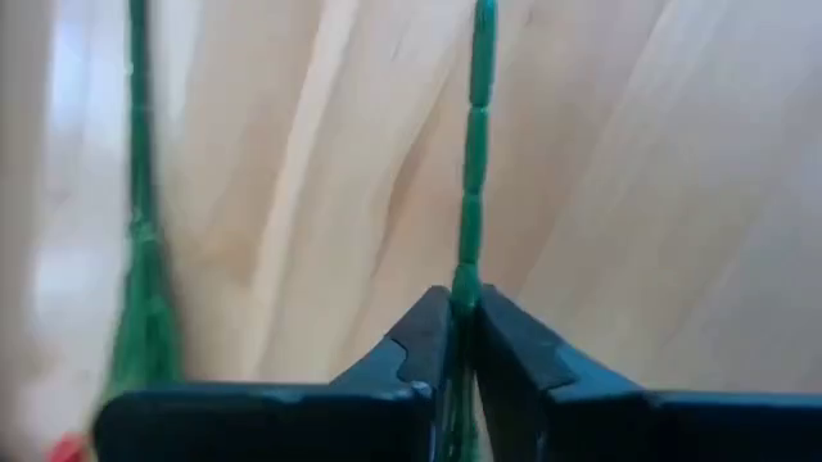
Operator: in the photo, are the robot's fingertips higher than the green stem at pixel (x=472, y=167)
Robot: no
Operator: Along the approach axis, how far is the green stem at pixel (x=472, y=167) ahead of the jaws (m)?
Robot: 0.024 m
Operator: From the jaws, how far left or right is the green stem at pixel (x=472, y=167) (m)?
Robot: 0.006 m right
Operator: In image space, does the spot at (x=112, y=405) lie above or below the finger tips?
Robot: below
